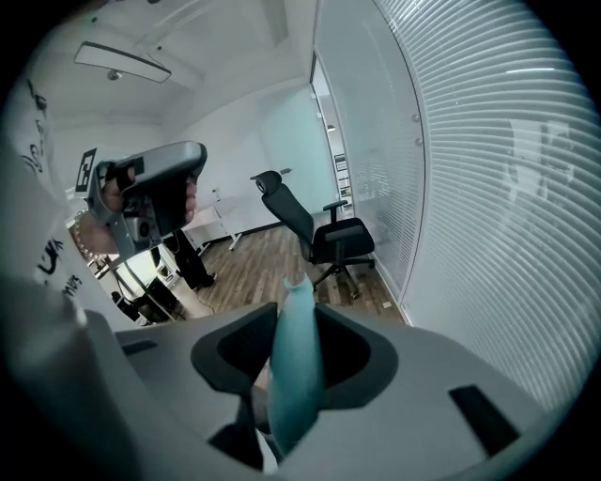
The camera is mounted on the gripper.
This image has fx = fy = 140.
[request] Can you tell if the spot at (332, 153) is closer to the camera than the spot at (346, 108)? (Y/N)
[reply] N.
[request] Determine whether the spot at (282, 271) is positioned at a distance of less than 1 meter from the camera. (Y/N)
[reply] N.
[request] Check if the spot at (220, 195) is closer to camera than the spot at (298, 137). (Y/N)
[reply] N.
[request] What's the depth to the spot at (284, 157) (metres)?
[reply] 2.27
